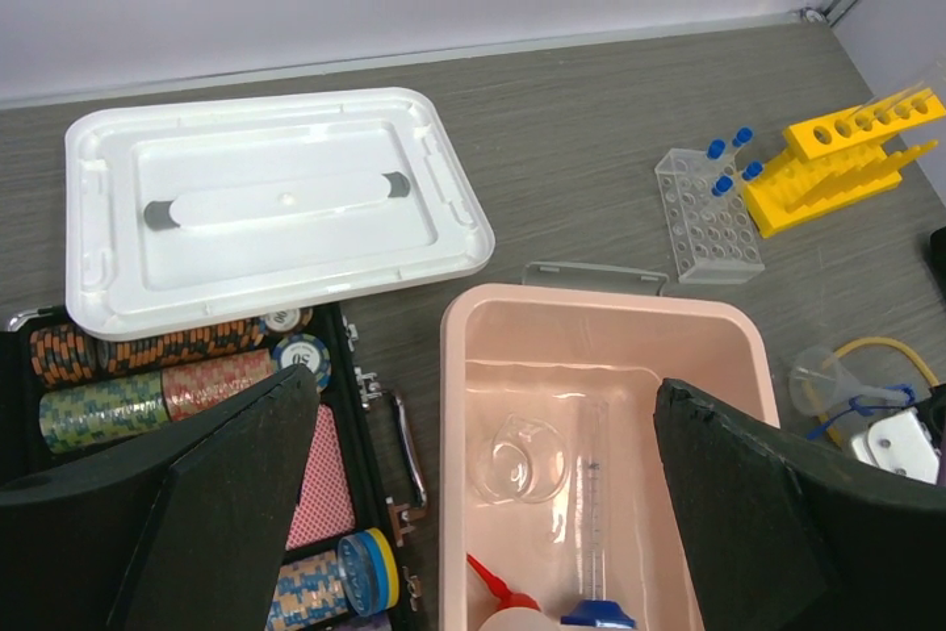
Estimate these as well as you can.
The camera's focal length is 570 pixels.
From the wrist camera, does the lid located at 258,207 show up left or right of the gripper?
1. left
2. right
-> 1.
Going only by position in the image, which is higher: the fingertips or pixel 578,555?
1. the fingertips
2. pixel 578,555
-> 1.
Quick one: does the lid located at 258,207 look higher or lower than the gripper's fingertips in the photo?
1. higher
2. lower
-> 1.
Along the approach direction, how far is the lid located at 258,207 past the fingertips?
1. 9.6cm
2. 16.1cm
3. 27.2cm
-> 3.
